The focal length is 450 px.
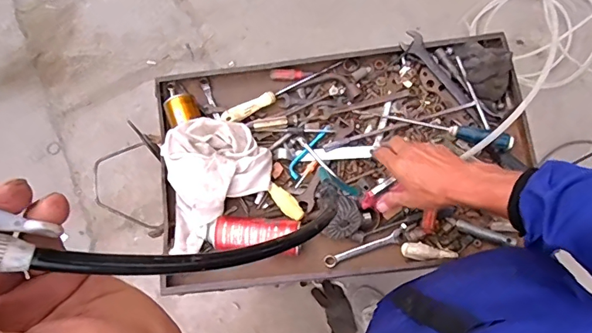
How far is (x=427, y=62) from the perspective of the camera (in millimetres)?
799

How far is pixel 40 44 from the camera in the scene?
163.6 centimetres

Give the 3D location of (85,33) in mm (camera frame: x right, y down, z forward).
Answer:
(-762, -484, 1643)

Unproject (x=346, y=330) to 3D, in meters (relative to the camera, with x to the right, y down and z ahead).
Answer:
(0.149, 0.490, 1.350)

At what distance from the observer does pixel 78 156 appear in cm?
154.1

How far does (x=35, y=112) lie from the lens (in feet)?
5.153

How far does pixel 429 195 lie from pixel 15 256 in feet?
1.577

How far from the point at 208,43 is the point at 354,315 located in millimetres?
1023

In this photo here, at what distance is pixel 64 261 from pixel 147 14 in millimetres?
1603

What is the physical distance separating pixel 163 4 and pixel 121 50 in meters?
0.224

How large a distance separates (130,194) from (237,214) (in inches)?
33.18

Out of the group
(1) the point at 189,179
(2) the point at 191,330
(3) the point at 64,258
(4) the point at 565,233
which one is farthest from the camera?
(2) the point at 191,330

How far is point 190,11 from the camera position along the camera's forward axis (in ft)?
5.374

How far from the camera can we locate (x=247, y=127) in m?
0.807

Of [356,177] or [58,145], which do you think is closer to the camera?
[356,177]

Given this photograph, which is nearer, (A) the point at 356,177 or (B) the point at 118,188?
(A) the point at 356,177

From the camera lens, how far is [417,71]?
0.815 metres

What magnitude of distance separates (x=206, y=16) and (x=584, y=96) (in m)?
1.256

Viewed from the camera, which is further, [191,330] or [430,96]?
[191,330]

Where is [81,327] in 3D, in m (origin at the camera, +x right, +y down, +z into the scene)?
(-0.097, 0.073, 0.205)

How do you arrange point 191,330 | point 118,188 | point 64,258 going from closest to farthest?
point 64,258
point 191,330
point 118,188

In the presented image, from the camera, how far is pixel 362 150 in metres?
0.785

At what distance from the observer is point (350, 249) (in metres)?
0.760
